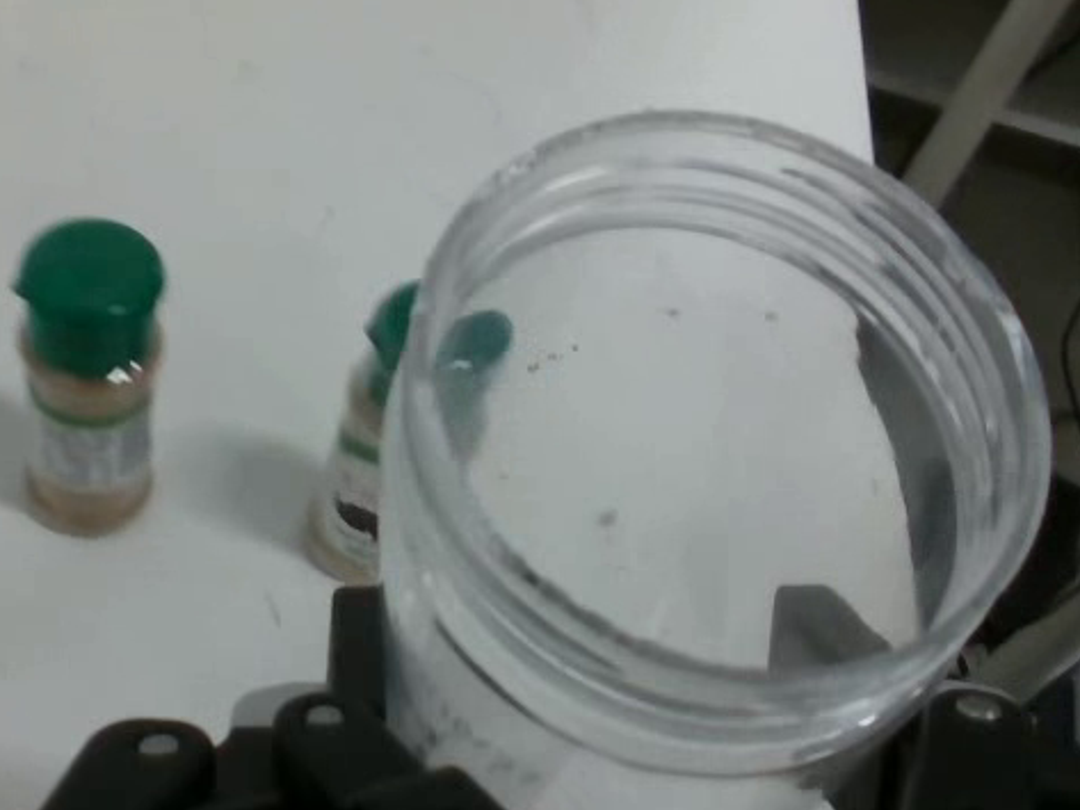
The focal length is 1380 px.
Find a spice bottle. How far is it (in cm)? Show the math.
Position in the image: (92, 274)
Edges: (28, 377), (154, 377)
Span in pixels = 154 - 28 = 126 px
Real span: about 3.3 cm
Depth = focal length * real span / span in pixels = 1380 * 3.3 / 126 = 36.1 cm
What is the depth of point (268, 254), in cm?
49.9
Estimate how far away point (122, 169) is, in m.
0.511
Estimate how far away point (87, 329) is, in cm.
34.4
